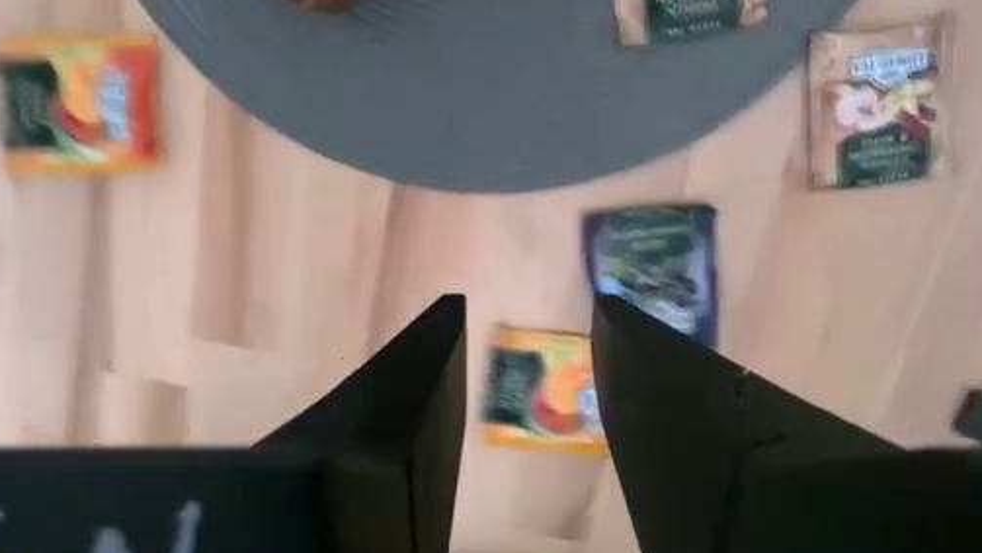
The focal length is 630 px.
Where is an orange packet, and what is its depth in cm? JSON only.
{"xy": [541, 391], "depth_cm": 33.3}
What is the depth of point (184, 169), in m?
0.306
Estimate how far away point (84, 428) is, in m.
0.345
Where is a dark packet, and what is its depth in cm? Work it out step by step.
Position in the image: (653, 266)
Edges: (591, 277), (716, 274)
Apparent span = √((716 - 591)² + (277 - 274)²) = 125 px
True span ≈ 6.2 cm
Depth = focal length × true span / apparent span = 630 × 6.2 / 125 = 31.2 cm
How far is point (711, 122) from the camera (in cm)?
29.5
